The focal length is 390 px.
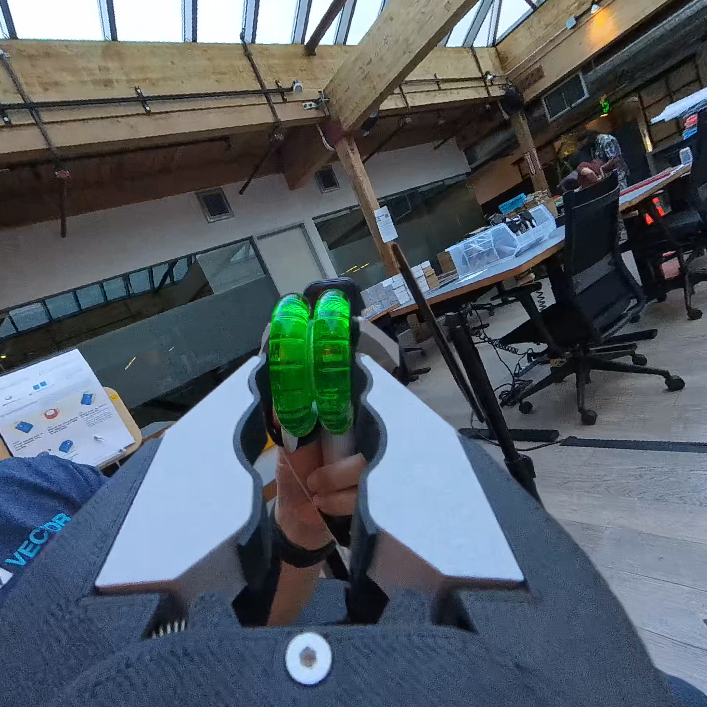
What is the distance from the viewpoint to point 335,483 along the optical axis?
0.744ft

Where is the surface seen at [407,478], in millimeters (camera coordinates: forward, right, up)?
(81, 11, -27)

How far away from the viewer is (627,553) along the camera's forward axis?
1.16m

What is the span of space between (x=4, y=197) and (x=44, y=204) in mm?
357

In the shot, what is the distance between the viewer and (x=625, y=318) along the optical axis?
6.597 ft

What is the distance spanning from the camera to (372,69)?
4652 millimetres

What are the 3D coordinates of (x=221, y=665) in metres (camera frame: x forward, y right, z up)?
(0.044, -0.017, -0.040)

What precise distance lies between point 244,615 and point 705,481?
156.6 cm

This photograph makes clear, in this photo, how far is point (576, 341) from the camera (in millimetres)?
1918

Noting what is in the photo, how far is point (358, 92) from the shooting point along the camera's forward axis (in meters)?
4.88

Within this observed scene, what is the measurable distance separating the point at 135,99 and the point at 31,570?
472.0cm

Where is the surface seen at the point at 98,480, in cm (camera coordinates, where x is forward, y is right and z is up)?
(39.3, -28.7, -14.4)

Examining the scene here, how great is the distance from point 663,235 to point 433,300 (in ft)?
5.40

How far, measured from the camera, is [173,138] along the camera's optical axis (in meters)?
3.94

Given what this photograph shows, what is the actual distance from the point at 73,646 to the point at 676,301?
3742 millimetres

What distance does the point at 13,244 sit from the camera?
387.4 cm

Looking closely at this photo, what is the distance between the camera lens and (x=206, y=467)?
80 mm

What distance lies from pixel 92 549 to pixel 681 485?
68.21 inches
